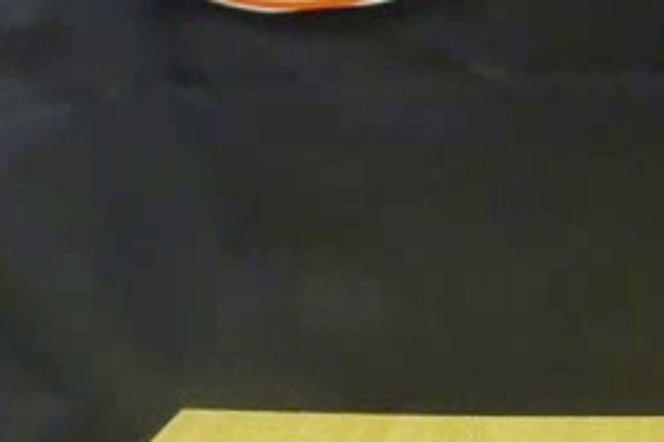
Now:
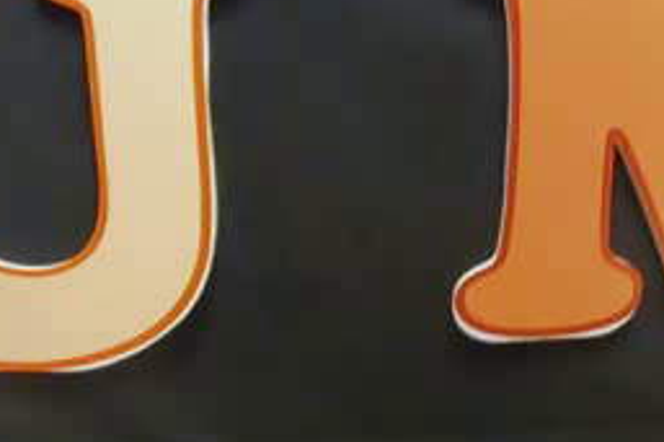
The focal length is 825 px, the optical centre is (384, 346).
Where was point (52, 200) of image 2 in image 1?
out of view
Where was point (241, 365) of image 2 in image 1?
[533, 0]
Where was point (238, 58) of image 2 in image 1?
out of view
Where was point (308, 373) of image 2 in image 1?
[600, 16]
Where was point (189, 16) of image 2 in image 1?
out of view
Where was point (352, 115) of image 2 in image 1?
out of view
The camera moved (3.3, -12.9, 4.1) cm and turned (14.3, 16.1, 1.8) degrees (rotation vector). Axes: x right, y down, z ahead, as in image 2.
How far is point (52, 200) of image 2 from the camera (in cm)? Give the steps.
Match in image 1: out of view, so can't triangulate
Depth by eye ~ 44.8 cm
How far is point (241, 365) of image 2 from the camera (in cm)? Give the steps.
Match in image 1: (533, 0)
Lens distortion: too large to triangulate
Depth by eye ~ 48.4 cm
